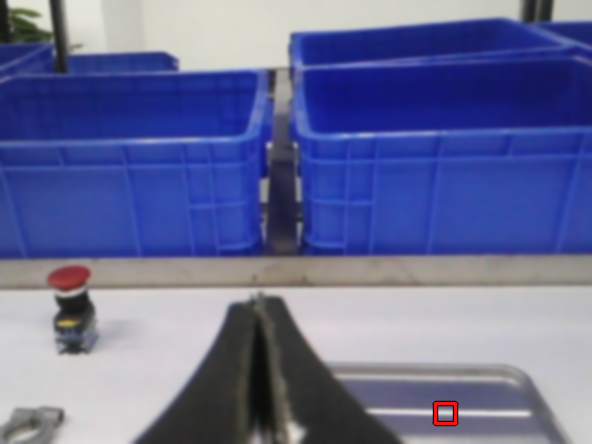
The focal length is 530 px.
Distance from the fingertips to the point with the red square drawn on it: 342 millimeters.
